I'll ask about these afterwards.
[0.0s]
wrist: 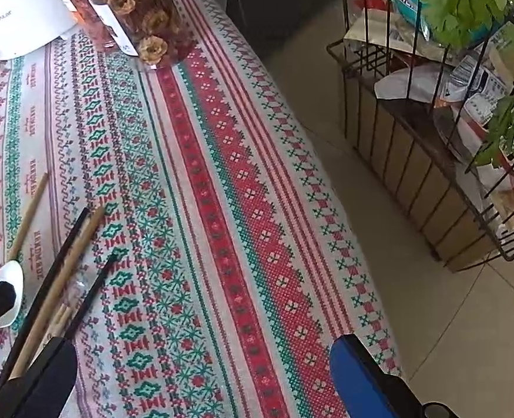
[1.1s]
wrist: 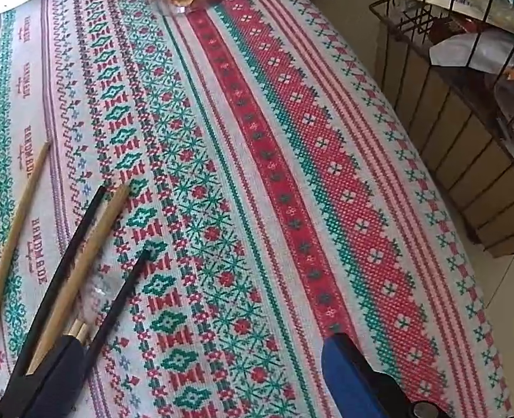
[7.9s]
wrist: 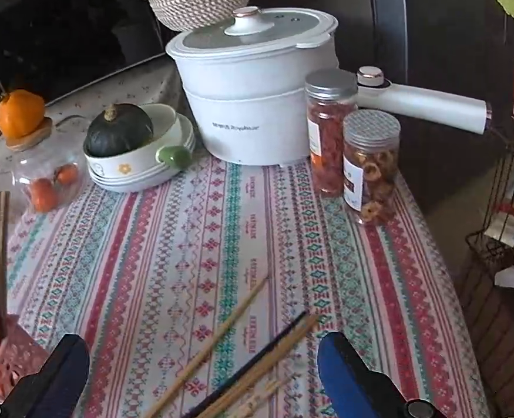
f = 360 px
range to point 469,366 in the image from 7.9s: 259 millimeters
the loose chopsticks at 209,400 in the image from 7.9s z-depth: 273 millimeters
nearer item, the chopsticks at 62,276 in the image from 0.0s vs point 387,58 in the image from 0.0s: the chopsticks at 62,276 in the image from 0.0s
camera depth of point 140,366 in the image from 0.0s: 190 millimeters
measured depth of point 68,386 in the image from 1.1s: 91 millimeters
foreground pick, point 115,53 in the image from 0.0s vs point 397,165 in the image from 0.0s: point 115,53 in the image from 0.0s
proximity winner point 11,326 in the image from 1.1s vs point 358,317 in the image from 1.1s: point 358,317 in the image from 1.1s
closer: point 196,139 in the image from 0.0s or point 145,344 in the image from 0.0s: point 145,344 in the image from 0.0s
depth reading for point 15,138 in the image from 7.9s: 454 millimeters
